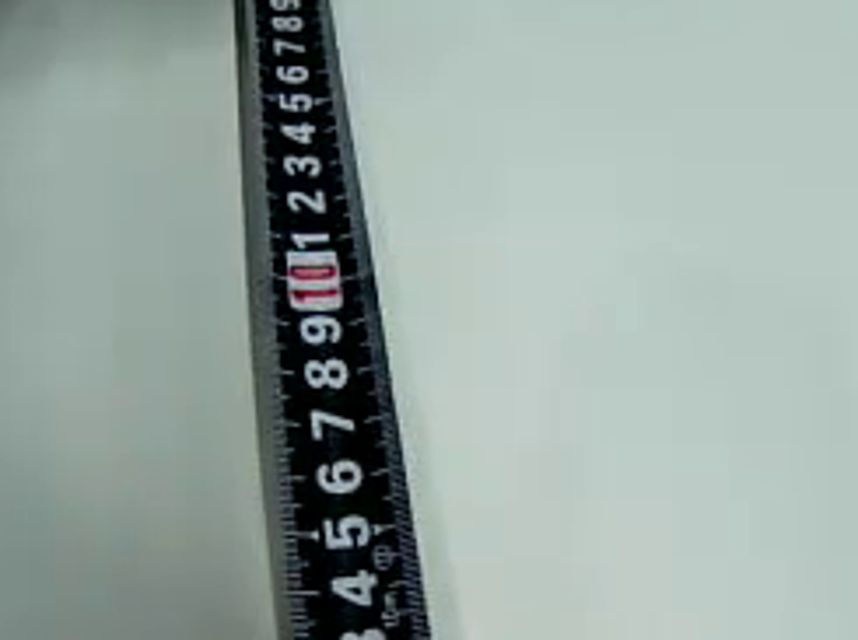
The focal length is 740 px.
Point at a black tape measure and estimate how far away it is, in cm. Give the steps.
Location: (348, 564)
Edge pixels: (261, 392), (385, 373)
Size in the image = √((385 − 261)² + (392 − 373)²) = 125 px
True size ≈ 2.3 cm
Depth = focal length × true size / size in the image = 740 × 2.3 / 125 = 13.6 cm
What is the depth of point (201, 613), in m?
0.135
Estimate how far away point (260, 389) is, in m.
0.144
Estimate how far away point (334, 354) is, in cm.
13.7
